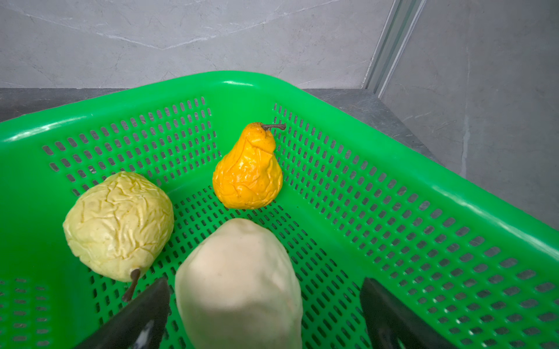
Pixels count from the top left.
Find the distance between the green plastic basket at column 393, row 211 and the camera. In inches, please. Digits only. 5.5
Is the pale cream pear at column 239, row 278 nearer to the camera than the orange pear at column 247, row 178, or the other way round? pale cream pear
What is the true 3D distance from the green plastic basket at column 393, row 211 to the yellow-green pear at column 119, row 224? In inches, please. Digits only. 7.3
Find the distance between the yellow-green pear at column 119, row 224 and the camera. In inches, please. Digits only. 4.9
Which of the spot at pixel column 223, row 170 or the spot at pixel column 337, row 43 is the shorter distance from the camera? spot at pixel column 223, row 170
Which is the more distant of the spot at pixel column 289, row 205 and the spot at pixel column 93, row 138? spot at pixel column 289, row 205
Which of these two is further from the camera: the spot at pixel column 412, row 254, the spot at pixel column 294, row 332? spot at pixel column 412, row 254
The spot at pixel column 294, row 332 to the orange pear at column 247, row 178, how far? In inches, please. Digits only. 4.2
